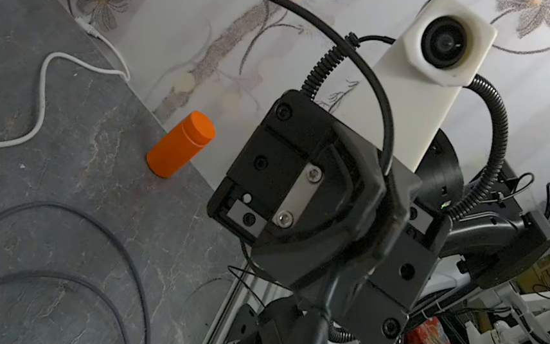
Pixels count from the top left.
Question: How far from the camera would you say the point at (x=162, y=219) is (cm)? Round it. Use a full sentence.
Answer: The camera sees the point at (x=162, y=219) at a depth of 68 centimeters.

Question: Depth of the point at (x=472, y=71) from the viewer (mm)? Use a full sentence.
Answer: Measured from the camera, the point at (x=472, y=71) is 185 millimeters away.

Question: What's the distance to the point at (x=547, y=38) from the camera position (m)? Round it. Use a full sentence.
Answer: The z-distance from the camera to the point at (x=547, y=38) is 0.67 meters.

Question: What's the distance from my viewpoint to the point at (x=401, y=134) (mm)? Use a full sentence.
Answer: From where the picture was taken, the point at (x=401, y=134) is about 191 millimeters away.

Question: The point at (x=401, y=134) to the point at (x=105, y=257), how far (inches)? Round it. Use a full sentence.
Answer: The estimated distance from the point at (x=105, y=257) to the point at (x=401, y=134) is 19 inches.

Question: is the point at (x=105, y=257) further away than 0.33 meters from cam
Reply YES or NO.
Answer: YES

